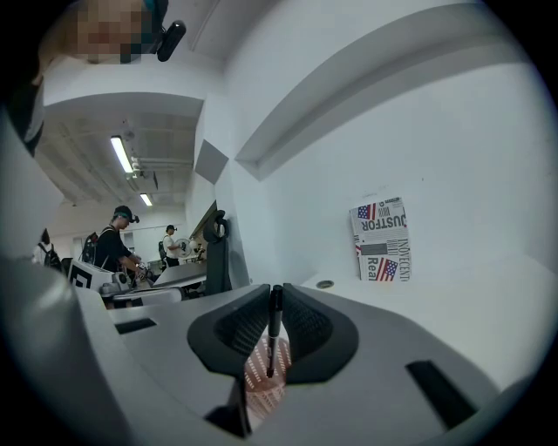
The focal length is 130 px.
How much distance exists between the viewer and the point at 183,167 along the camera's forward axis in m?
2.717

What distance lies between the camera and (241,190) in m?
0.761

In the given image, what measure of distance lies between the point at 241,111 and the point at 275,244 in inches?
33.29

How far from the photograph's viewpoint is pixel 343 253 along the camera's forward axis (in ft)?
1.574

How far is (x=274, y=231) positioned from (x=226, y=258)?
33.0cm

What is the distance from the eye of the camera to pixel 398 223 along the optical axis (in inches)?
12.02

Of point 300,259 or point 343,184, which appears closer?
point 343,184

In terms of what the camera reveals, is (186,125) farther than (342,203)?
Yes

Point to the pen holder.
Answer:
(260, 384)

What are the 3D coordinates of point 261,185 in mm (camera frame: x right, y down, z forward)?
(-113, -230, 838)

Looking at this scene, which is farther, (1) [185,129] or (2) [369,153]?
(1) [185,129]

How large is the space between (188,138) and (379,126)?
10.747 ft

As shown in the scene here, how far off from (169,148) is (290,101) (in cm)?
332.2

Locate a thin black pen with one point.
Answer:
[275,330]

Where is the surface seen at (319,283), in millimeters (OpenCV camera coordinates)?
(155, 245, 470)

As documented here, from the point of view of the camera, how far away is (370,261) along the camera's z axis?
0.375 metres

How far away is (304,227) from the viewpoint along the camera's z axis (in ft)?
2.019

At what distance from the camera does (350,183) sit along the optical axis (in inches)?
17.15

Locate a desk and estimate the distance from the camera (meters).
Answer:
[181, 275], 1.055 meters

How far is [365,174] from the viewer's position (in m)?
0.390
